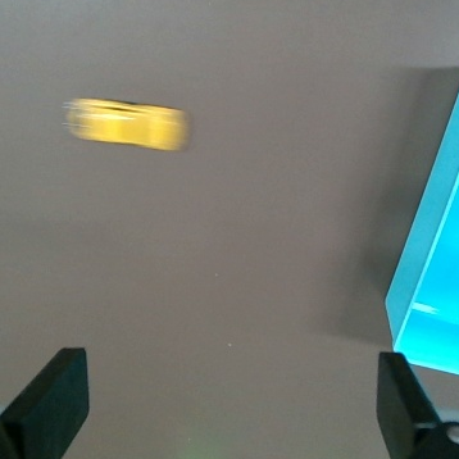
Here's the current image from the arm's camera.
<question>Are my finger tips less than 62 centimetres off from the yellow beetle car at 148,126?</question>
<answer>Yes</answer>
